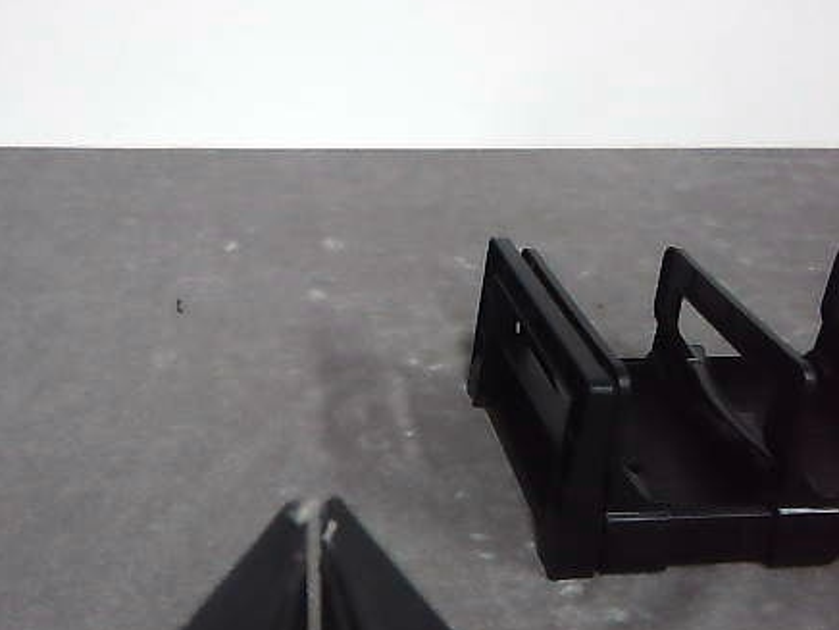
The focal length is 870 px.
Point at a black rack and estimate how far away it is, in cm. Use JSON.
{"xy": [768, 453], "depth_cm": 31.4}
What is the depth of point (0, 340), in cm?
43.7
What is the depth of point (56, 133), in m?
0.703
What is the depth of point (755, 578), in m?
0.308
